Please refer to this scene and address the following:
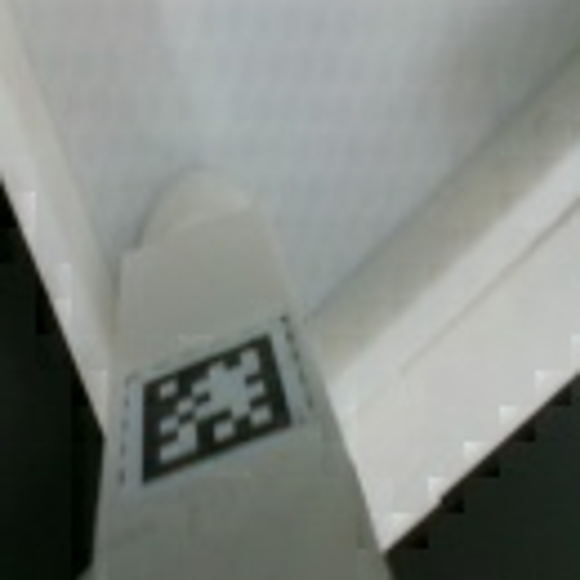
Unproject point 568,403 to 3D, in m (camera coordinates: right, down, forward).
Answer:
(0.075, 0.017, 0.200)

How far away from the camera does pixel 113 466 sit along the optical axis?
0.318 ft

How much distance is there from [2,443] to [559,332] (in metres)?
0.136

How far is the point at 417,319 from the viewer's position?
0.159 m

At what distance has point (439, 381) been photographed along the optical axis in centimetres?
16.2

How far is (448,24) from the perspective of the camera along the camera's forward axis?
17.6cm

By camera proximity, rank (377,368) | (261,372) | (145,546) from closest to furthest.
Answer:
(145,546) < (261,372) < (377,368)

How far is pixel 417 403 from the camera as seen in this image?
0.532ft

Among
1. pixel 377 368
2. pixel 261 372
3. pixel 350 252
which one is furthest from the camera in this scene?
pixel 350 252

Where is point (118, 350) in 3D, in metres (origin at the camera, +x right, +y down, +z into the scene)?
(-0.030, 0.006, 0.121)

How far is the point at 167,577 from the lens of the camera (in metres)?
0.080

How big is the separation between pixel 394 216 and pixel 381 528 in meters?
0.045

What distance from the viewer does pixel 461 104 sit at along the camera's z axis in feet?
0.589

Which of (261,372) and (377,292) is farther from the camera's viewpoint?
(377,292)

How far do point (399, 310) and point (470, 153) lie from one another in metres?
0.036

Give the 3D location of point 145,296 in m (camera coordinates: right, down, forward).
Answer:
(-0.028, 0.001, 0.133)

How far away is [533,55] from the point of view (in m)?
0.180

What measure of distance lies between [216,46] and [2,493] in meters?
0.086

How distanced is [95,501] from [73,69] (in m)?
0.065

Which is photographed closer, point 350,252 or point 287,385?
point 287,385

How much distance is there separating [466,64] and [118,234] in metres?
0.088

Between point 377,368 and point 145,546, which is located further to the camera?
point 377,368

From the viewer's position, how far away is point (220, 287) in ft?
0.422
